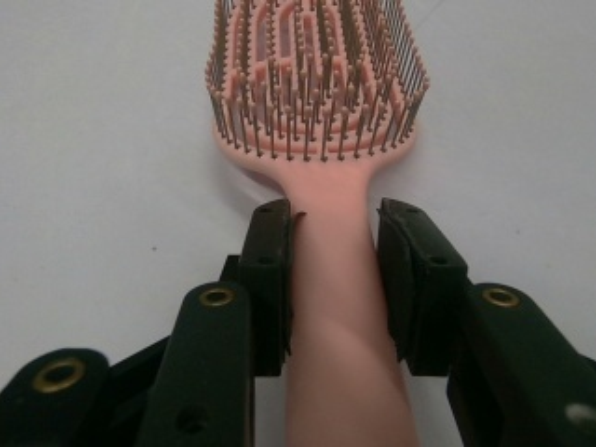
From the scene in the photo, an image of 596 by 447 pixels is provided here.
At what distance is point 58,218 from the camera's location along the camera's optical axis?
0.437 ft

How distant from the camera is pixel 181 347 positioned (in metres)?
0.058

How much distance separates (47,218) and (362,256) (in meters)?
0.106

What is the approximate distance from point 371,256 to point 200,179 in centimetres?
7.3

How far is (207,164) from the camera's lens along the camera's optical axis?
0.143 meters

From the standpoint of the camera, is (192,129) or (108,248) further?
(192,129)

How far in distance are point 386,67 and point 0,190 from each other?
5.30 inches

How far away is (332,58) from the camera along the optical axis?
5.12 inches

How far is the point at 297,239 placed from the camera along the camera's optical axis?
93 millimetres

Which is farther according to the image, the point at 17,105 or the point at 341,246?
the point at 17,105

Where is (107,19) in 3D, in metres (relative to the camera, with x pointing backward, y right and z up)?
(-0.192, -0.091, 0.097)

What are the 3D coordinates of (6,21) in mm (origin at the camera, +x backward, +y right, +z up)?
(-195, -140, 97)

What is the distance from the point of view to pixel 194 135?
0.495ft

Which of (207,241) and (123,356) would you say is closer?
(123,356)

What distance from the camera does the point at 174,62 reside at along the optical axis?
0.173m

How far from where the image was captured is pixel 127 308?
116mm

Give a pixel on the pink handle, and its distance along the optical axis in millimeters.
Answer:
(332, 270), 87 millimeters

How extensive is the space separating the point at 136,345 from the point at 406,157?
0.340ft
